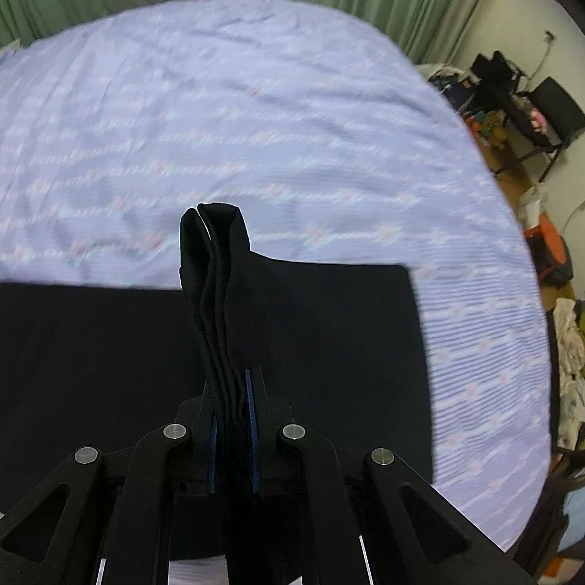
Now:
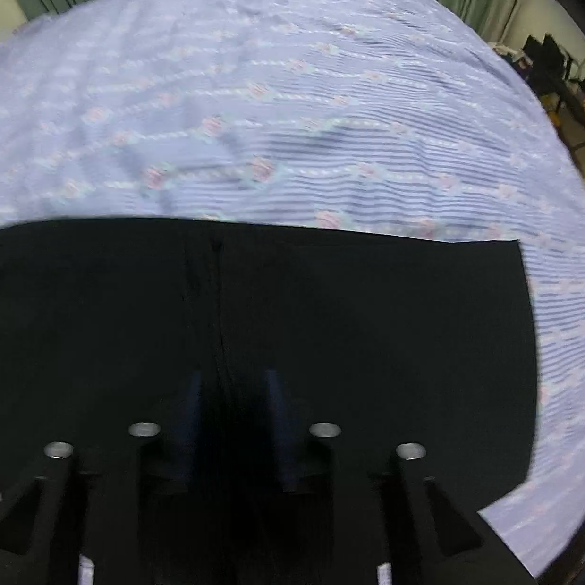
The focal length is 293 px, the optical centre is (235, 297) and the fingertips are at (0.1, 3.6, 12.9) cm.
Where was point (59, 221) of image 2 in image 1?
[13, 283]
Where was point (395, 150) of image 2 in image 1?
[267, 213]
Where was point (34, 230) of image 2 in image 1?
out of view
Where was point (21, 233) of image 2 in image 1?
out of view
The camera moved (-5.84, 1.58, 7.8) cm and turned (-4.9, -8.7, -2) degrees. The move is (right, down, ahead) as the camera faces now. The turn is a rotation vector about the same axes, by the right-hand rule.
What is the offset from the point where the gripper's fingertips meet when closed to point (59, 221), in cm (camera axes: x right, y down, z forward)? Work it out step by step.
Match in image 1: (13, 283)
Lens distortion: too large to triangulate
Estimated depth ≈ 19.7 cm
Right of the camera ≈ -14.1 cm
Down from the camera ≈ -6.0 cm
Offset = (right, down, depth) − fingertips = (-14.1, -6.0, 19.7) − (0.1, 3.6, 12.9) = (-14.2, -9.6, 6.8) cm
Between the fingers? no
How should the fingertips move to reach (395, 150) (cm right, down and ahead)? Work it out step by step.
Match in image 1: (267, 213)
Lens distortion: too large to triangulate
Estimated depth ≈ 20.4 cm
Right of the camera ≈ 14.0 cm
Down from the camera ≈ -12.8 cm
Offset = (right, down, depth) − fingertips = (14.0, -12.8, 20.4) − (0.1, 3.6, 12.9) = (13.9, -16.4, 7.5) cm
Between the fingers? no
